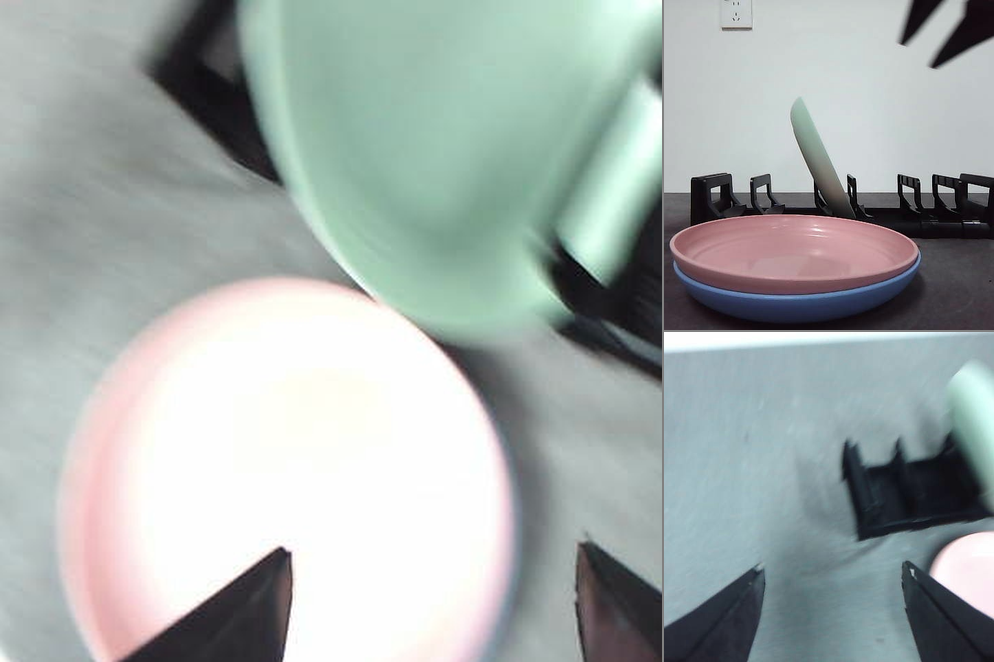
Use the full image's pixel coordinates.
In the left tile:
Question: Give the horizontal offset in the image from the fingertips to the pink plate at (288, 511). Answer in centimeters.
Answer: 6.5 centimeters left

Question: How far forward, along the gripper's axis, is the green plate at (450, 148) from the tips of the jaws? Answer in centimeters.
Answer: 19.8 centimeters

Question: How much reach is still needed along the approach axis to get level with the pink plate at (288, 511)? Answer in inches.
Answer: 7.5 inches

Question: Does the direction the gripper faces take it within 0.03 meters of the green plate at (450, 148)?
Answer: no

